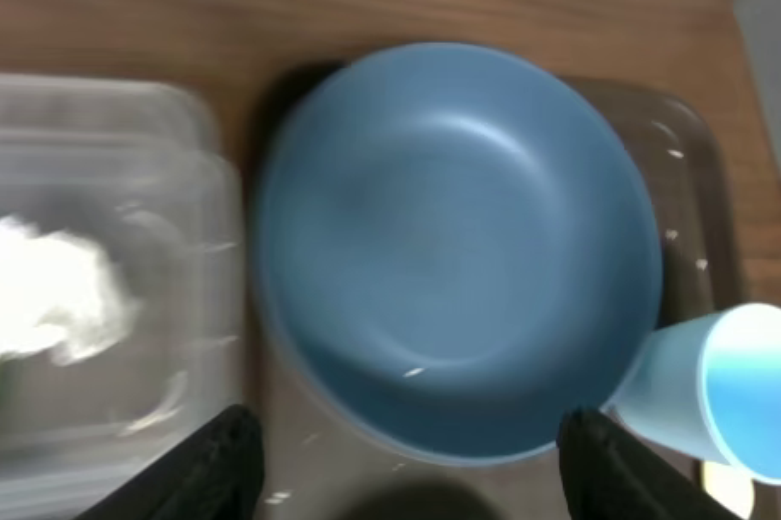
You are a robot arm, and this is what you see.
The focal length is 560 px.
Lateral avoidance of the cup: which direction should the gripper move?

left

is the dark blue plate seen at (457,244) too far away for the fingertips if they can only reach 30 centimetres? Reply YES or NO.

NO

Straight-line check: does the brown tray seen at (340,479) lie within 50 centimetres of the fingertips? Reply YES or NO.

YES

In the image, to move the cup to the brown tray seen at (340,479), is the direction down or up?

down

